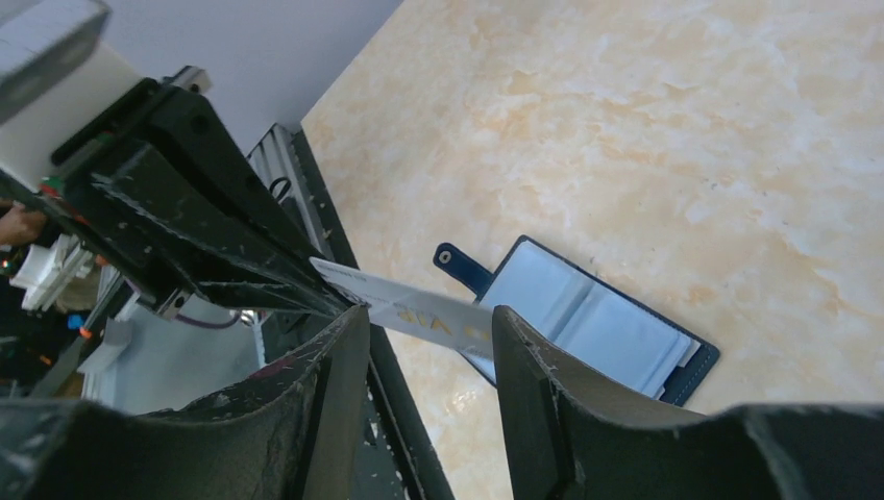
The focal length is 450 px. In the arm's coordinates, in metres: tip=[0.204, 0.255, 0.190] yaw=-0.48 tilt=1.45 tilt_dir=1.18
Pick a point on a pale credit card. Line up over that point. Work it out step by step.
Pale credit card: at (437, 318)
Where the gripper would land: (600, 411)
Offset right in the picture ~ -0.020 m
Offset up in the picture ~ 0.015 m
Picture right, in the arm's axes = (cos(yaw), sin(yaw)) = (cos(-0.48), sin(-0.48)) = (0.887, -0.462)
Picture up, in the arm's axes = (-sin(yaw), cos(yaw)) = (0.462, 0.887)
Move = offset right * picture right + offset up * picture up = -0.020 * (0.887, -0.462) + 0.015 * (0.462, 0.887) = (-0.011, 0.023) m
Goal = tip + move = (0.204, 0.255) + (-0.011, 0.023) = (0.193, 0.278) m
Length of the move = sqrt((-0.011)**2 + 0.023**2) = 0.025 m
Lined up before moving (within 0.02 m)? 0.025 >= 0.02, so no
